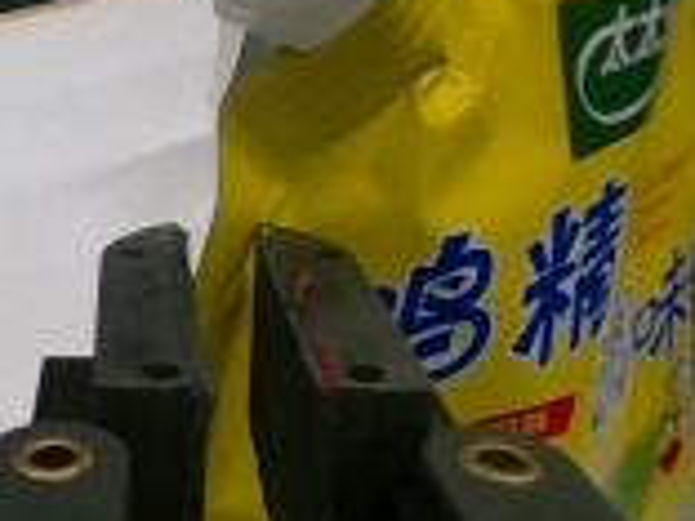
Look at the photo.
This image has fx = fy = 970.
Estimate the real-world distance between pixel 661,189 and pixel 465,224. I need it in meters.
0.053 m.
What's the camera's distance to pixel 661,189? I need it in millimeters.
156 mm.
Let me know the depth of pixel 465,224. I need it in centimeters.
11.4 cm.
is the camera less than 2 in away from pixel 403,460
No.
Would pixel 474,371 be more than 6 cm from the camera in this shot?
Yes.
